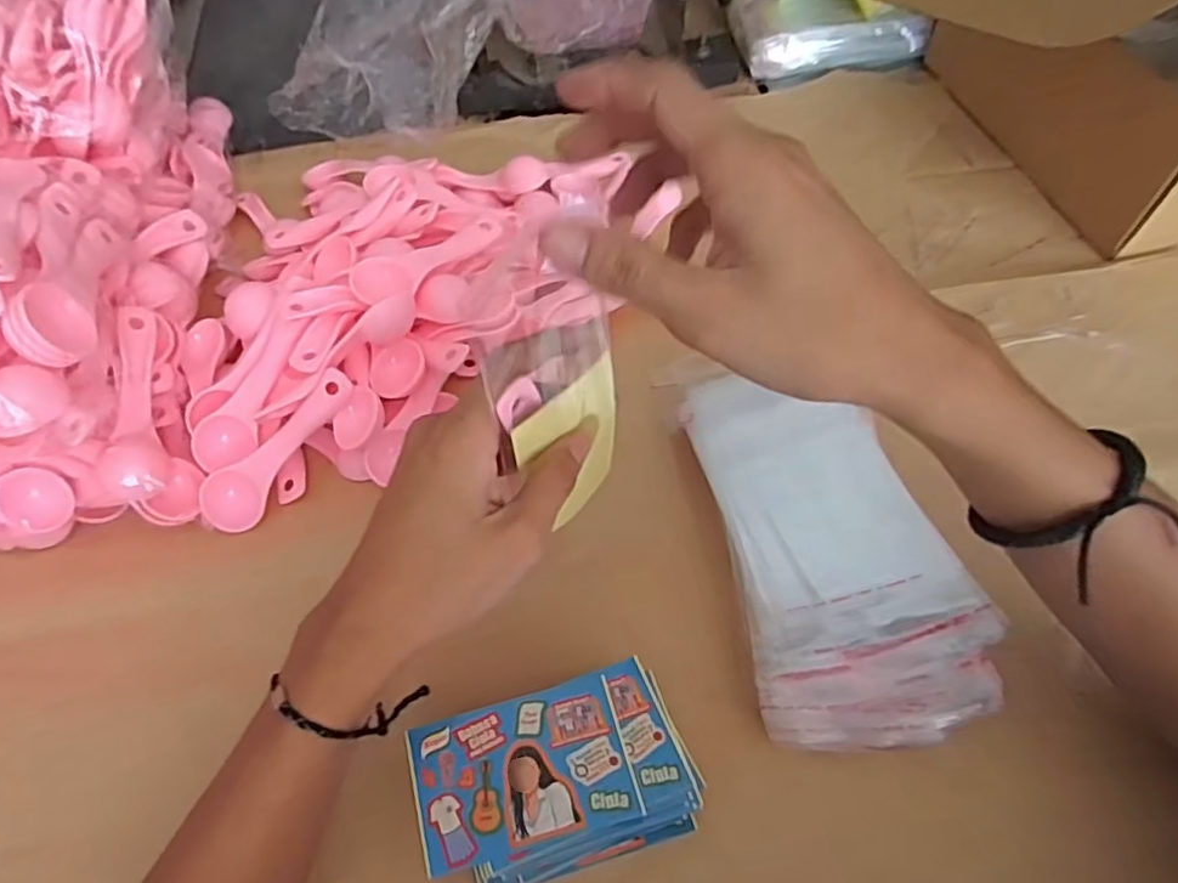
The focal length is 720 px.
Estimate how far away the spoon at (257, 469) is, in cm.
40.9
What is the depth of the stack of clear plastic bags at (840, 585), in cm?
37.4
